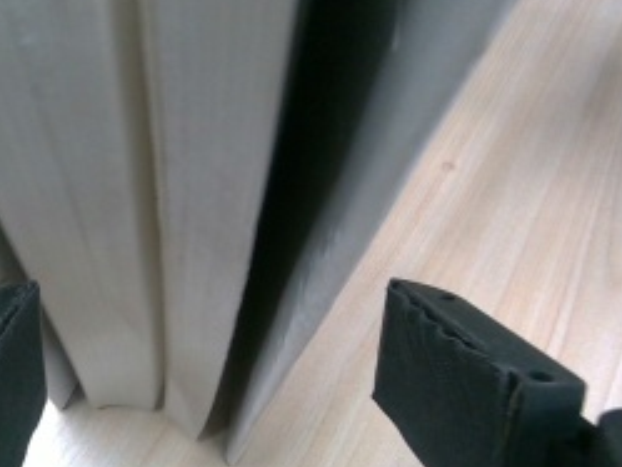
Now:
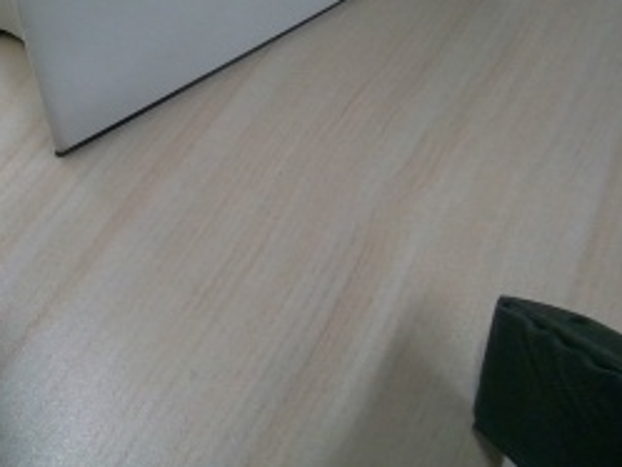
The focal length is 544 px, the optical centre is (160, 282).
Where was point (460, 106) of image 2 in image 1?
hidden
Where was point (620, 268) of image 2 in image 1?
hidden
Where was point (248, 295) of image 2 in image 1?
[270, 425]
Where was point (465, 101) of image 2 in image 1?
hidden
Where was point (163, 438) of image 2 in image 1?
out of view
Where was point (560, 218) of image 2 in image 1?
hidden
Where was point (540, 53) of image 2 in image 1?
[450, 263]
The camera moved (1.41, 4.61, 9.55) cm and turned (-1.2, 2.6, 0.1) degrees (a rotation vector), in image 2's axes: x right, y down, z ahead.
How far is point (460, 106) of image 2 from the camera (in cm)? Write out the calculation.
Same point in image 1: hidden, so can't triangulate
Estimated depth ~ 13.1 cm
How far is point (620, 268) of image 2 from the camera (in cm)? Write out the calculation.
Same point in image 1: hidden, so can't triangulate
Estimated depth ~ 11.1 cm
